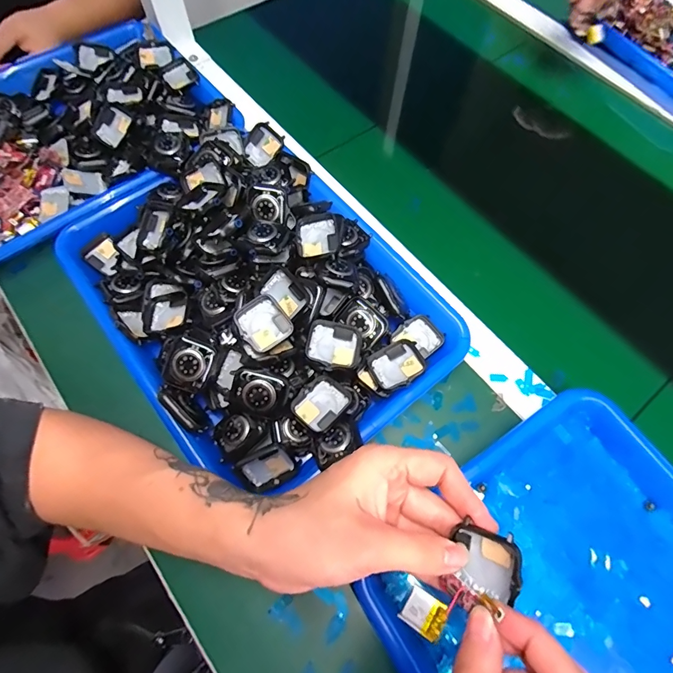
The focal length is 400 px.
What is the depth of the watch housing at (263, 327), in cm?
32.4
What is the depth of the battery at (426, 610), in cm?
21.4
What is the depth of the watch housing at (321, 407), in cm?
31.9
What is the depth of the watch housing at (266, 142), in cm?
43.0
